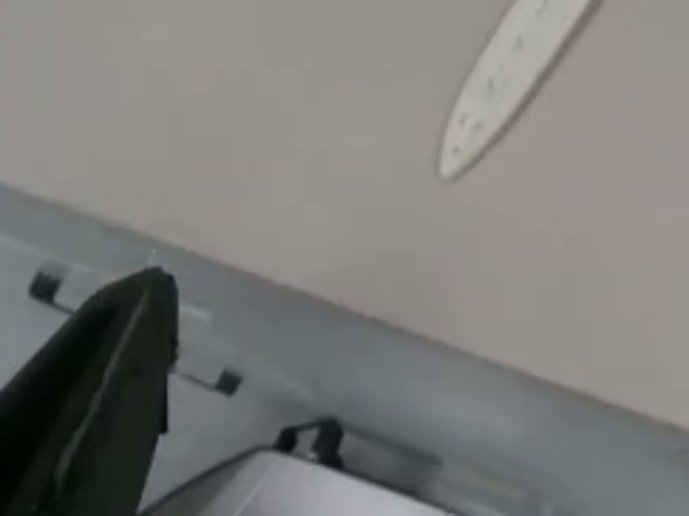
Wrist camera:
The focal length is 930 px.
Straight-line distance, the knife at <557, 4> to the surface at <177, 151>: 17.1 cm.
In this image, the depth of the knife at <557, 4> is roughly 38.2 cm.
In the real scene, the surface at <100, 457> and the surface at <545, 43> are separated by 31.7 cm, point to point.
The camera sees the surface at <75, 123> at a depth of 43.1 cm.
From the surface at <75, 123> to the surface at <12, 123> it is 3.1 cm.
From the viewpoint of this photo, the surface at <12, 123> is 44.1 cm away.
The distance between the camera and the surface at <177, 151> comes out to 40.9 cm.
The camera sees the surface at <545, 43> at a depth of 37.7 cm.
